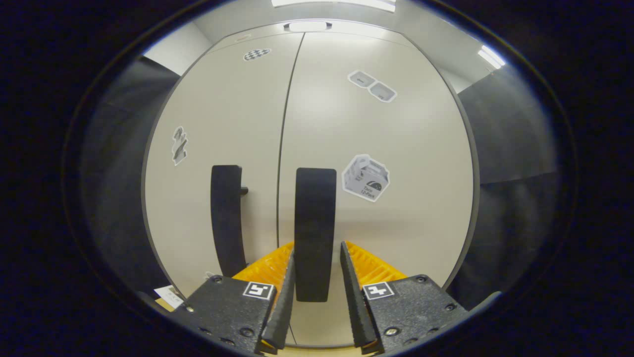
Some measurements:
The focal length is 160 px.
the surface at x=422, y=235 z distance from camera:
5.7 in.
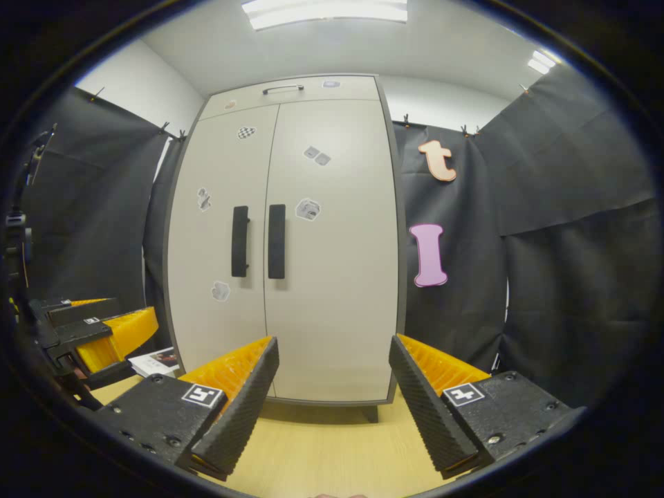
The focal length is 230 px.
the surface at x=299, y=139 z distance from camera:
16.7 in.
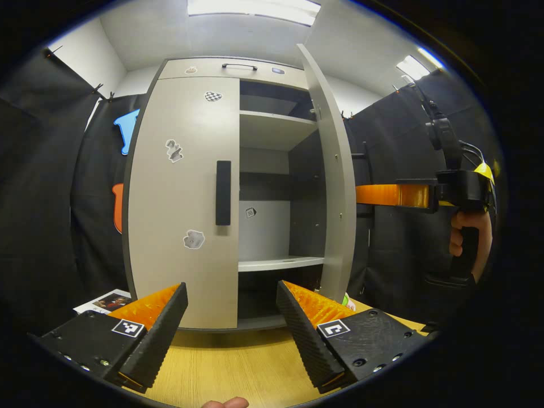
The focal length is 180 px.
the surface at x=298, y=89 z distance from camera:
18.7 in.
